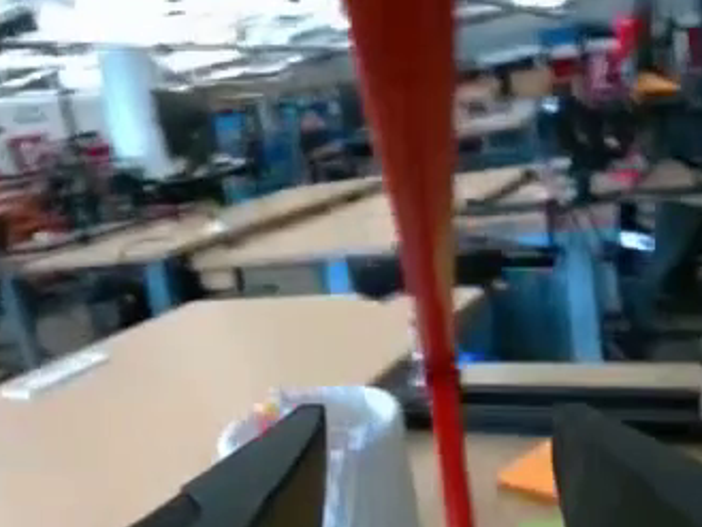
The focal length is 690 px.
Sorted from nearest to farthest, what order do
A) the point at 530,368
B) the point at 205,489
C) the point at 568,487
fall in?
the point at 205,489 < the point at 568,487 < the point at 530,368

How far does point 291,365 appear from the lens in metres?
1.042

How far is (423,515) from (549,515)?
99 millimetres

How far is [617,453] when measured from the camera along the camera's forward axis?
8.1 cm

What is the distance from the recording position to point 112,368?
4.055 ft

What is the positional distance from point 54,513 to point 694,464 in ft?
2.422

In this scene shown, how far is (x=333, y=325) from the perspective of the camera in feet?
4.026

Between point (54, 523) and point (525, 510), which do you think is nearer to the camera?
point (525, 510)

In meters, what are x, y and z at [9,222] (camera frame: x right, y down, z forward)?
(-1.724, -0.200, 3.599)

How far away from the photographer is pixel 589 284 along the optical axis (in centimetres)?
209.5

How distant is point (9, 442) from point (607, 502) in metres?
1.017

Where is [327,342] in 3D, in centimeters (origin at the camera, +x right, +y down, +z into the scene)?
(-3.7, 12.9, 112.4)

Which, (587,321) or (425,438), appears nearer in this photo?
(425,438)

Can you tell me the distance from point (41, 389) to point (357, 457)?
94.8cm

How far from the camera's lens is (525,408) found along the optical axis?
65.1cm

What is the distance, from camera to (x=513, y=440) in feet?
2.055

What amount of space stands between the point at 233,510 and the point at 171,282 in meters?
2.674

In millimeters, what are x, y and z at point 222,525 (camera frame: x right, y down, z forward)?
(-12, 25, 66)

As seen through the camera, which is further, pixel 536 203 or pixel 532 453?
pixel 536 203

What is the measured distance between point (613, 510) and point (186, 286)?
2.693m

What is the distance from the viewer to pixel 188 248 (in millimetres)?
2480

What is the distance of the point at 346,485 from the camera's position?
397 mm

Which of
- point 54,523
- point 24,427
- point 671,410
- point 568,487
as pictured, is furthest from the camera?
point 24,427
